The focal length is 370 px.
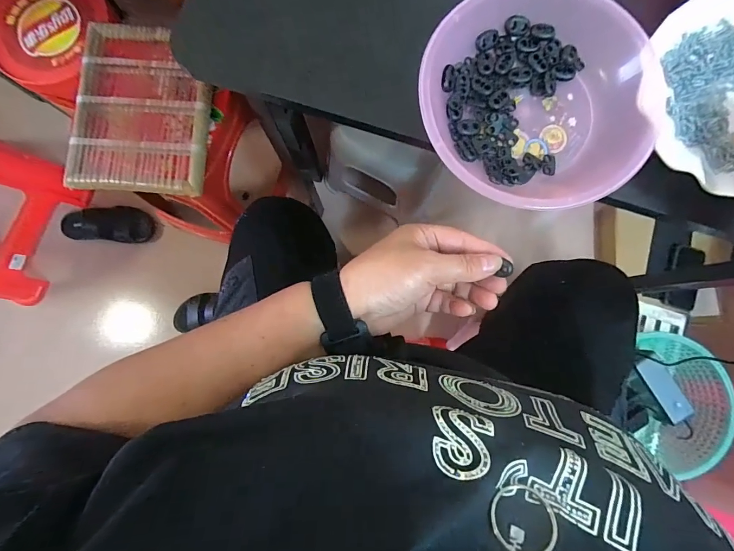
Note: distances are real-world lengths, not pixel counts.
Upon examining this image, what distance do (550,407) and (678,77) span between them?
0.313 meters

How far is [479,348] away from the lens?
2.289 feet

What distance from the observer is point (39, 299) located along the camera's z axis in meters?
1.021

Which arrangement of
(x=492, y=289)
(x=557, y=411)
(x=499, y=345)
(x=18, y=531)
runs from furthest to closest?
(x=499, y=345)
(x=492, y=289)
(x=557, y=411)
(x=18, y=531)

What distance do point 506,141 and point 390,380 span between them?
0.238m

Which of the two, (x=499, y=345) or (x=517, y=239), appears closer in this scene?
(x=499, y=345)

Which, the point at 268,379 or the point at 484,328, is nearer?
the point at 268,379

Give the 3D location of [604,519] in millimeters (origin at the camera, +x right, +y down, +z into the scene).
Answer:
(109, 112, 171)

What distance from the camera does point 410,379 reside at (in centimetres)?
22.8

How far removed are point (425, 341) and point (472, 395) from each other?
77.0 centimetres

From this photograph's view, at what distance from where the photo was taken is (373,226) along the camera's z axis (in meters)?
1.117

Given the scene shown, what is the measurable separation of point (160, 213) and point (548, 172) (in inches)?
36.57

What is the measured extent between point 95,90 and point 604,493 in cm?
85.6

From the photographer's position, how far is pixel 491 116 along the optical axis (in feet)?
1.084

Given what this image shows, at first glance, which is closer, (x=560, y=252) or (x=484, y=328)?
(x=484, y=328)

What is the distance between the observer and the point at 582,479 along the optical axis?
0.179m

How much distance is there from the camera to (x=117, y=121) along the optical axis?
654mm

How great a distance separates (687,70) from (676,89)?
0.017 m

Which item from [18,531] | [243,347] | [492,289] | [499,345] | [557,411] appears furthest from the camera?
[499,345]

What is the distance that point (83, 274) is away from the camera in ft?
3.735

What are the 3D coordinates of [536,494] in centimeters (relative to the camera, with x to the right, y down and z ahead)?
(8.0, 10.4, 17.7)

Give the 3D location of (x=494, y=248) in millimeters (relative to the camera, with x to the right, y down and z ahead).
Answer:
(100, -21, 295)

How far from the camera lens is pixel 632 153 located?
0.305 meters
